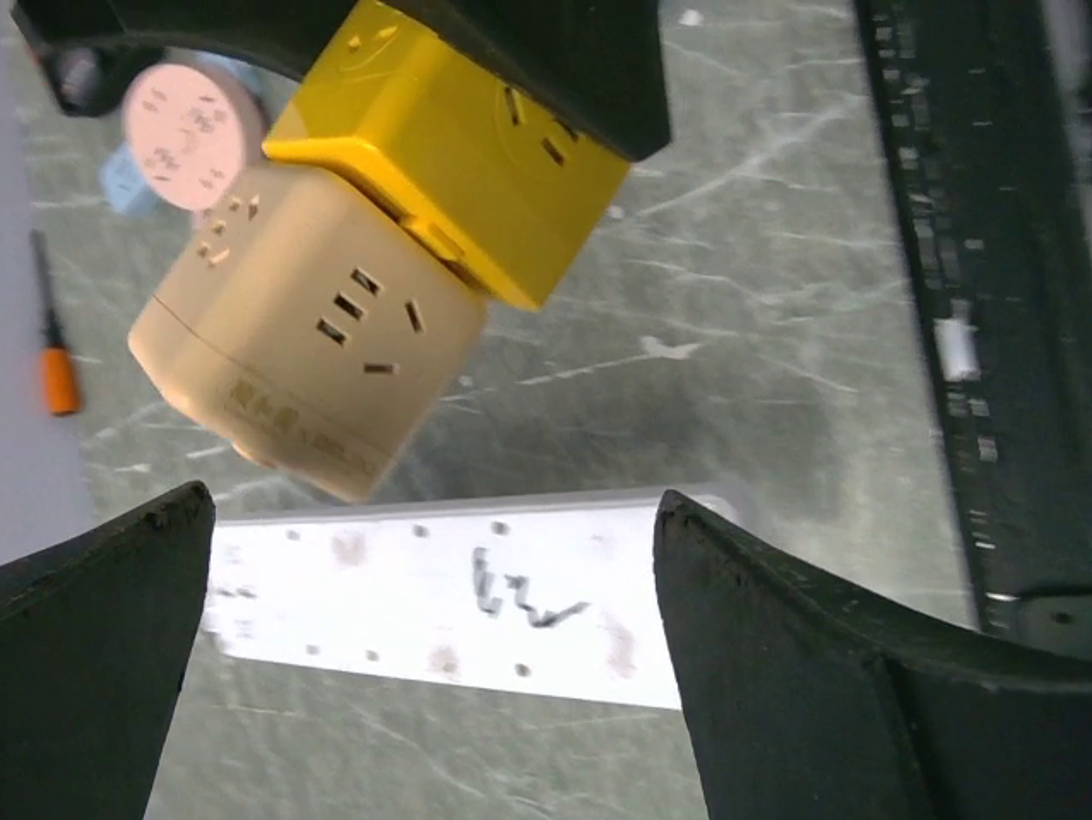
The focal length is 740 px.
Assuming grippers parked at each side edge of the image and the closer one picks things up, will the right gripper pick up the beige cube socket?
no
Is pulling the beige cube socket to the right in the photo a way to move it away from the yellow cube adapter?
no
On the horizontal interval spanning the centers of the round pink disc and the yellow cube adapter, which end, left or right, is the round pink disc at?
left
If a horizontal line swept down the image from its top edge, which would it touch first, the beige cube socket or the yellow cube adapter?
the yellow cube adapter
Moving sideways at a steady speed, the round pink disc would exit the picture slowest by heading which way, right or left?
right
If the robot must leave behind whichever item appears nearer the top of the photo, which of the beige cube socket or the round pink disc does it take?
the beige cube socket
